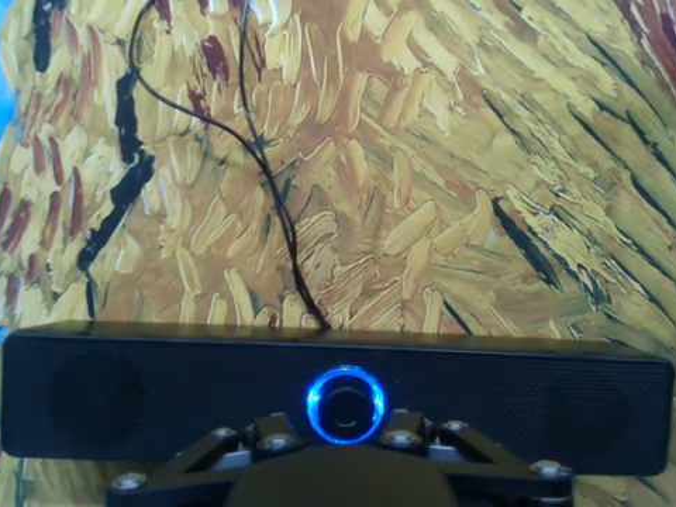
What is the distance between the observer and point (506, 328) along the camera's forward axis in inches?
14.21

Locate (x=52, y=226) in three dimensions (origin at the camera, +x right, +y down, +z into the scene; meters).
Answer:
(-0.156, -0.015, 0.353)

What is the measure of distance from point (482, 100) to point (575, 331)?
14.3 cm

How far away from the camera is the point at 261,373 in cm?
29.9

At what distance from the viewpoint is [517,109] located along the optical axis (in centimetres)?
36.6

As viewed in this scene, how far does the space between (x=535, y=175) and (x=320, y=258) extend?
13.3 cm

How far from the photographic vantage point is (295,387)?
29.9cm

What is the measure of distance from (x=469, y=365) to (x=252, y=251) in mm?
135

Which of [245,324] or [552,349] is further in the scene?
[245,324]

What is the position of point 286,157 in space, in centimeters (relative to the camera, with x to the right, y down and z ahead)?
(-2.9, -5.4, 35.8)

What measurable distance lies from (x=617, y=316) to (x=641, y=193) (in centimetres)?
7.2

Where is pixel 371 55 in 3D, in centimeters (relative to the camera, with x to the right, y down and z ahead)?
(1.9, -11.3, 36.3)

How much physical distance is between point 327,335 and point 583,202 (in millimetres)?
169

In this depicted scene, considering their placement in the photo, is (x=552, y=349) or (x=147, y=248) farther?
(x=147, y=248)

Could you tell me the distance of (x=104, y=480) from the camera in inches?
13.74

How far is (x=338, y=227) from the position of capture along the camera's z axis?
1.178 feet

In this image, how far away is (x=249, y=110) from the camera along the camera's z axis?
359 millimetres

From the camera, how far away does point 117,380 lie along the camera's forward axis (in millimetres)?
299

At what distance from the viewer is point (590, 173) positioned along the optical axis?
36.6cm

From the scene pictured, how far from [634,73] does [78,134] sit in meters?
0.320

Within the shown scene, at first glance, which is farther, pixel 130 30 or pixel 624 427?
pixel 130 30
